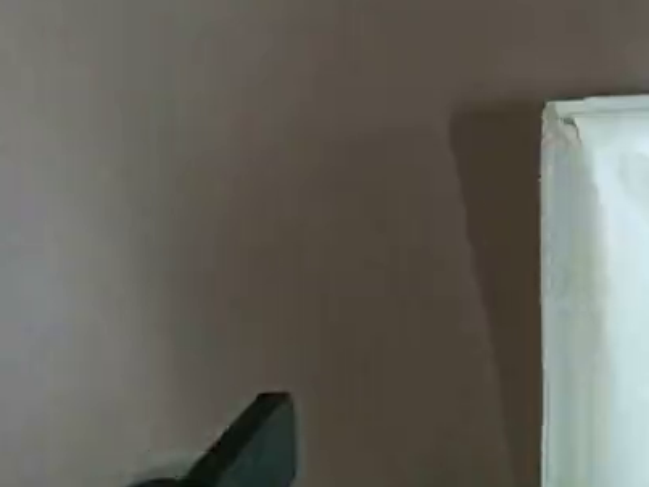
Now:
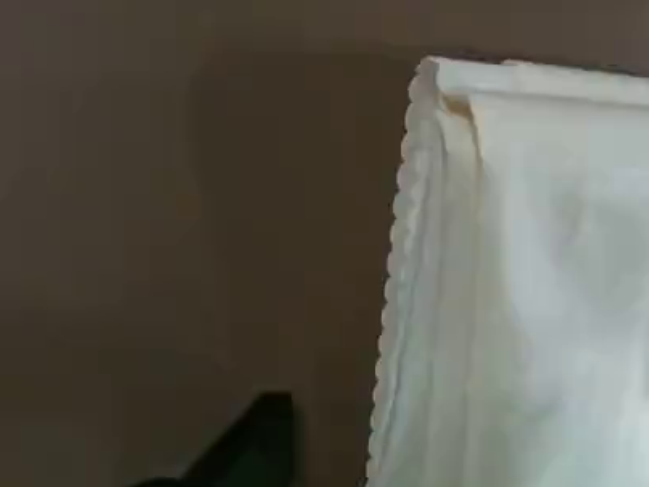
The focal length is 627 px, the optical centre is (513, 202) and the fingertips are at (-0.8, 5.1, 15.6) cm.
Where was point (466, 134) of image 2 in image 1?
[574, 137]
